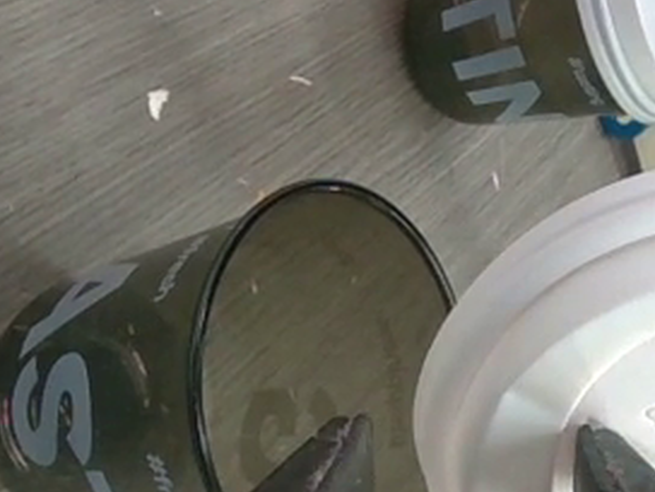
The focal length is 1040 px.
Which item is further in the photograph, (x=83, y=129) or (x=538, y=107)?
(x=538, y=107)

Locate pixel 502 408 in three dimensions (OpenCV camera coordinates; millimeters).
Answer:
(24, 22, 140)

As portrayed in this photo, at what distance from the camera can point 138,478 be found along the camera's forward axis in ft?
0.678

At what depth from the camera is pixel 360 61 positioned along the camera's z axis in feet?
1.283

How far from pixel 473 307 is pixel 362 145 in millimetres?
248

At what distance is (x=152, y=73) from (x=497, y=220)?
18.9 centimetres

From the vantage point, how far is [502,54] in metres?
0.373

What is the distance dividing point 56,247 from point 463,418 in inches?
6.56

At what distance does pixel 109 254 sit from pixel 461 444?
0.560ft

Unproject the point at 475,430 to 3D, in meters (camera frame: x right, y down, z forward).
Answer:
(0.021, 0.026, 0.143)

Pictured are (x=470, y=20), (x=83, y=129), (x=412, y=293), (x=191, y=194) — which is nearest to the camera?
(x=412, y=293)

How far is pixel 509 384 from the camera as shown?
0.455 ft

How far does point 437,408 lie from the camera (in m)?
0.147

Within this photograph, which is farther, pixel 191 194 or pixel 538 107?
pixel 538 107

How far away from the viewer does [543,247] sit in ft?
0.450

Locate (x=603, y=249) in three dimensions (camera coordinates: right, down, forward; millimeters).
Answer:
(37, 0, 134)

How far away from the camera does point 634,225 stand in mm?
133

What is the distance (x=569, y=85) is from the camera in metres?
0.364

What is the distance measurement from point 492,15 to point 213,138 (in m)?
0.113

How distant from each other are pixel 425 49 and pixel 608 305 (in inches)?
11.01

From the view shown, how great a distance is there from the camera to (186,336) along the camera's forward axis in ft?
0.640

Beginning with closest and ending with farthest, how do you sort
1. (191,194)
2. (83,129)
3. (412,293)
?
(412,293) < (83,129) < (191,194)

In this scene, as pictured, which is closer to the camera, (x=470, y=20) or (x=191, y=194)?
(x=191, y=194)
